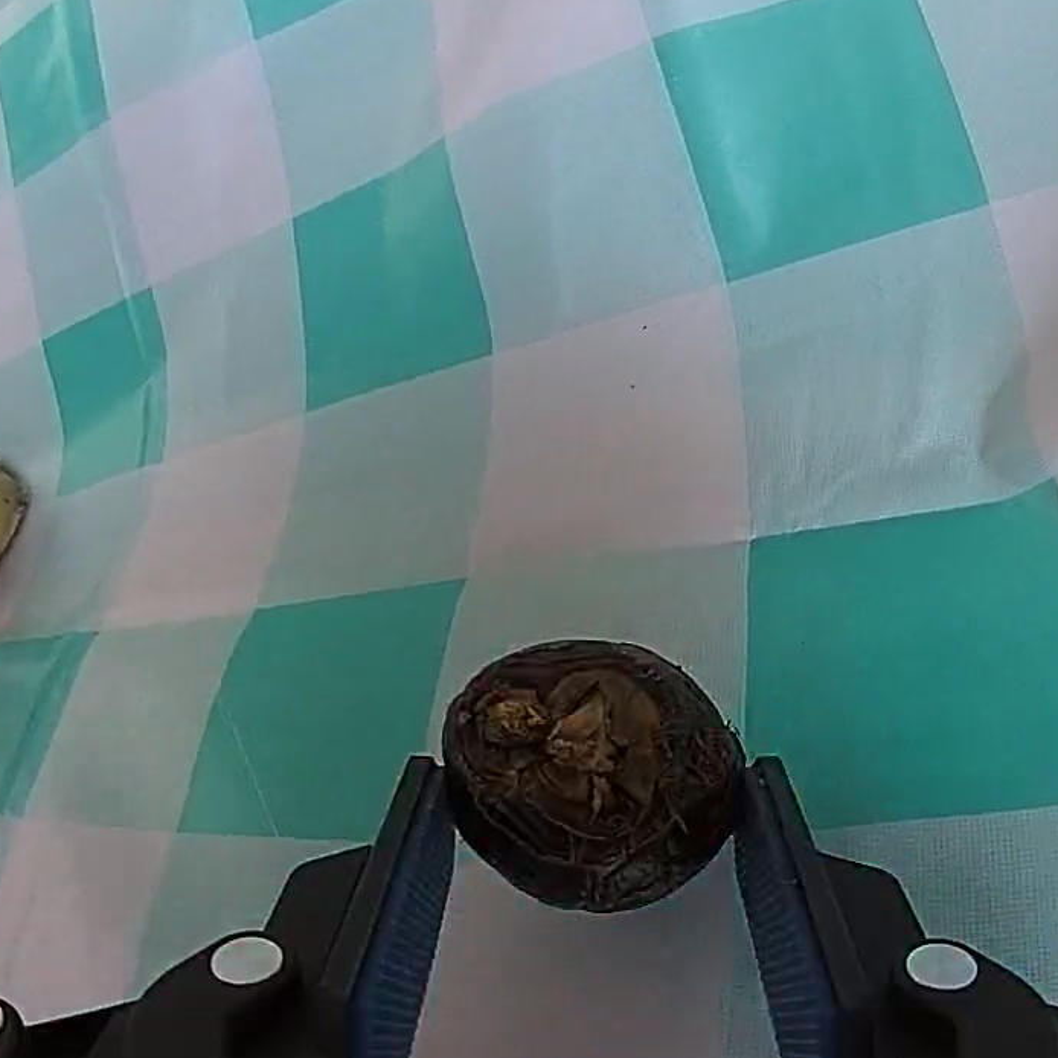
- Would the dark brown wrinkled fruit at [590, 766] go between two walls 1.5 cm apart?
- No
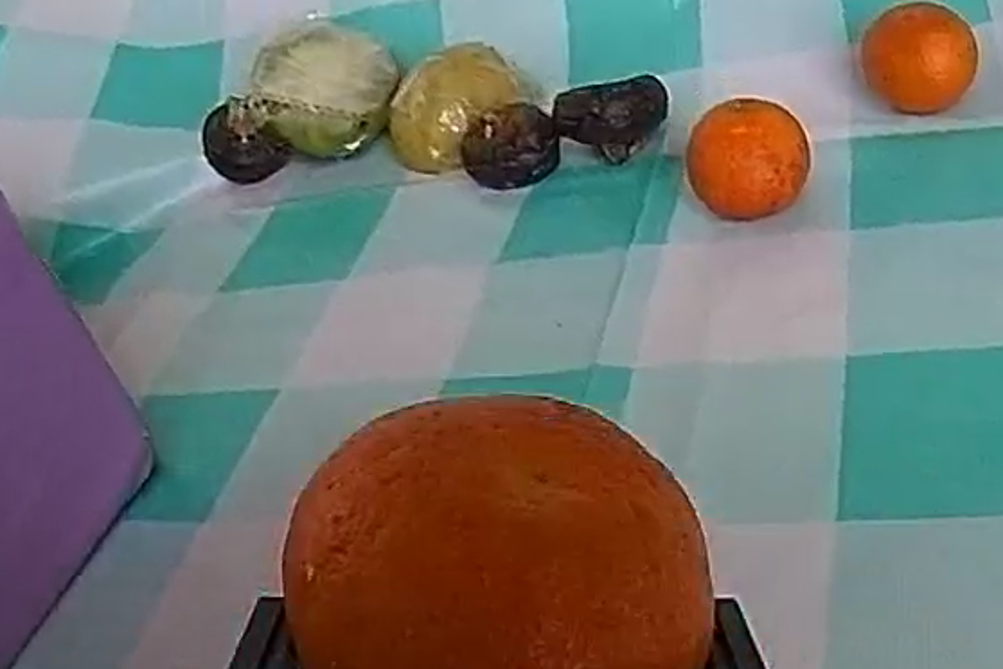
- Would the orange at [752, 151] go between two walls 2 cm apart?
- No
